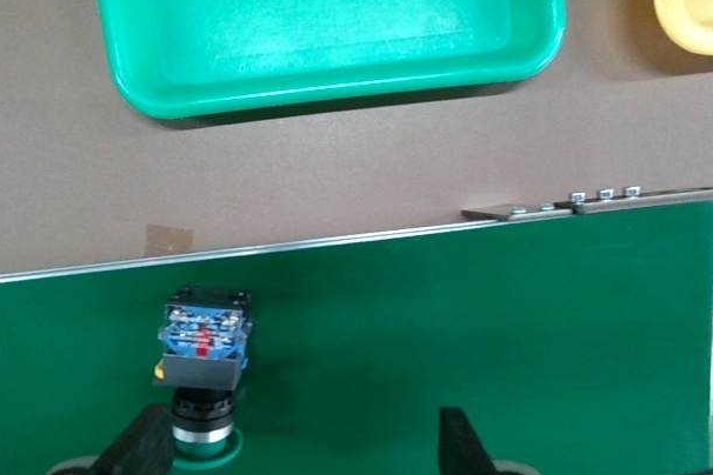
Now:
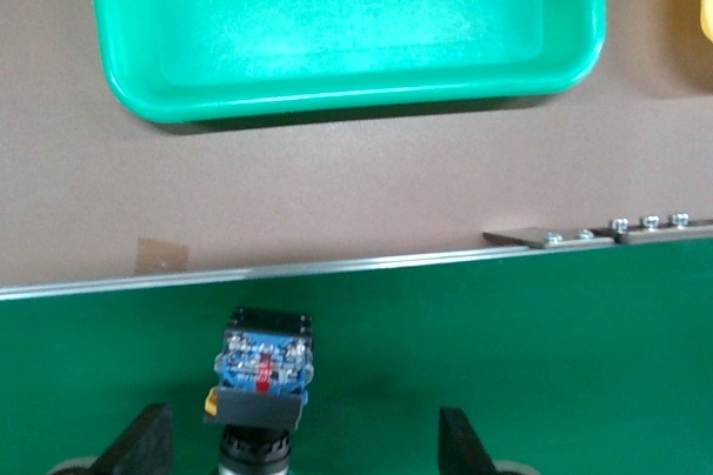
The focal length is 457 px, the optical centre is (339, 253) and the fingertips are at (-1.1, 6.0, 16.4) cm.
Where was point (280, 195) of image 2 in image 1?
[274, 182]
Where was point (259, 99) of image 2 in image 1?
[251, 94]
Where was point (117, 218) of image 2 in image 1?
[126, 207]
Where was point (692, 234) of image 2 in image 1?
[642, 203]
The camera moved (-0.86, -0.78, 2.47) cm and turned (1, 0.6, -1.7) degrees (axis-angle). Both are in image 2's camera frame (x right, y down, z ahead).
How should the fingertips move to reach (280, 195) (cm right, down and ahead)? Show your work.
Match in image 1: (274, 182)
Lens distortion: small
With the camera's turn undone = (274, 182) rotated by (-1, -0.6, 1.7) degrees = (271, 188)
Shift in x = 271 - 280 = -9 px, too small to triangulate
Depth by eye ≈ 25.9 cm
Right of the camera = (x - centre x) * depth / focal length = (280 - 339) * 25.9 / 457 = -3.3 cm
Down from the camera = (y - centre y) * depth / focal length = (195 - 253) * 25.9 / 457 = -3.3 cm
From the fingertips = (right, down, depth) - fingertips = (-3.3, -3.3, 25.9) - (-1.1, 6.0, 16.4) = (-2.2, -9.3, 9.5) cm
Would the fingertips close on that exact spot? no
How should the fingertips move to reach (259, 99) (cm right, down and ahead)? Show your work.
Match in image 1: (251, 94)
Lens distortion: small
With the camera's turn undone = (251, 94) rotated by (-1, -0.6, 1.7) degrees = (251, 100)
Shift in x = 251 - 259 = -8 px, too small to triangulate
Depth by eye ≈ 22.8 cm
Right of the camera = (x - centre x) * depth / focal length = (259 - 339) * 22.8 / 457 = -4.0 cm
Down from the camera = (y - centre y) * depth / focal length = (99 - 253) * 22.8 / 457 = -7.7 cm
From the fingertips = (right, down, depth) - fingertips = (-4.0, -7.7, 22.8) - (-1.1, 6.0, 16.4) = (-2.9, -13.7, 6.4) cm
Would the fingertips close on that exact spot? no
